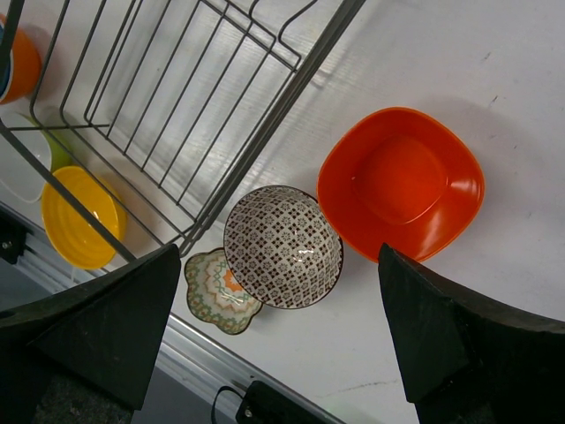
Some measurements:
Turning the camera which way, left or right, would succeed in moving the red-orange bowl @ column 402, row 181 toward the centre of the frame? right
Pushing the red-orange bowl @ column 402, row 181 rightward: does that bring it nearer the image centre? no
